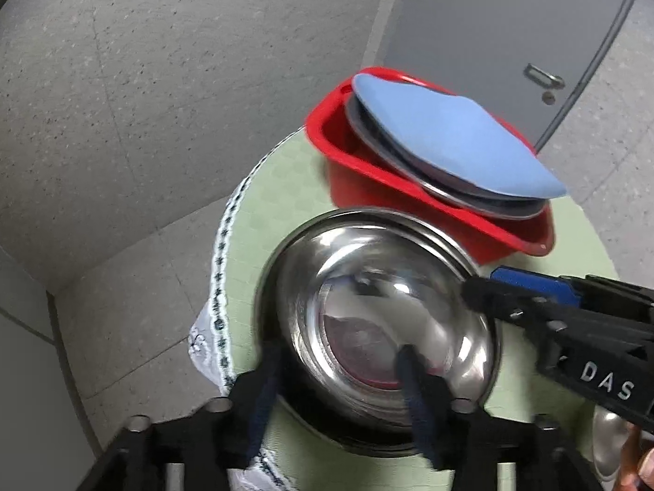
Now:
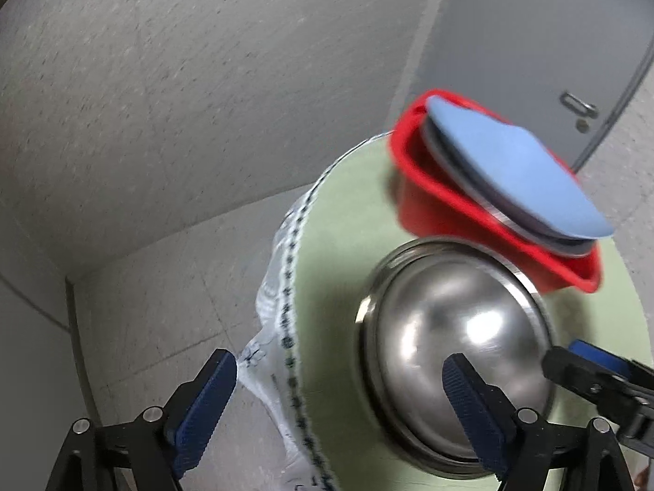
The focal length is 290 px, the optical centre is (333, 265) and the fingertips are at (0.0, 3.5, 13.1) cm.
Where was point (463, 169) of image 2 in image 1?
[385, 145]
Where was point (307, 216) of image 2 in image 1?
[239, 203]
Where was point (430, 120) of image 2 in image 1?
[355, 97]
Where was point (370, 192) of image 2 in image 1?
[304, 174]
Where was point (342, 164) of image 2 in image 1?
[279, 150]
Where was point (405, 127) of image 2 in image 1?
[326, 106]
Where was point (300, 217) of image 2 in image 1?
[234, 205]
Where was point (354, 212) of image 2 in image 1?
[288, 195]
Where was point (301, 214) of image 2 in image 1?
[235, 201]
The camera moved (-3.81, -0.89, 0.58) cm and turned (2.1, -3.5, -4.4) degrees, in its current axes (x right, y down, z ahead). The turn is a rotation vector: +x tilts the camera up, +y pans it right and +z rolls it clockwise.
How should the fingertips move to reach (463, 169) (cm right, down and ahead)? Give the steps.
In image 1: (385, 145)
Lens distortion: too large to triangulate
Depth ≈ 18.7 cm
Right of the camera ≈ 9.4 cm
Down from the camera ≈ -7.0 cm
Offset = (right, down, depth) - fingertips = (9.4, -7.0, 18.7) - (0.0, 3.5, 13.1) = (9.4, -10.5, 5.6) cm
Between the fingers? no
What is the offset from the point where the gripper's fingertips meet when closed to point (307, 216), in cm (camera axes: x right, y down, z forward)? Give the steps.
In image 1: (239, 203)
Lens distortion: too large to triangulate
Depth ≈ 24.5 cm
Right of the camera = (x - centre x) · depth / focal length = (307 - 333) · 24.5 / 290 = -2.2 cm
Down from the camera = (y - centre y) · depth / focal length = (216 - 265) · 24.5 / 290 = -4.1 cm
Offset = (right, down, depth) - fingertips = (-2.2, -4.1, 24.5) - (0.0, 3.5, 13.1) = (-2.2, -7.6, 11.4) cm
Between the fingers? no
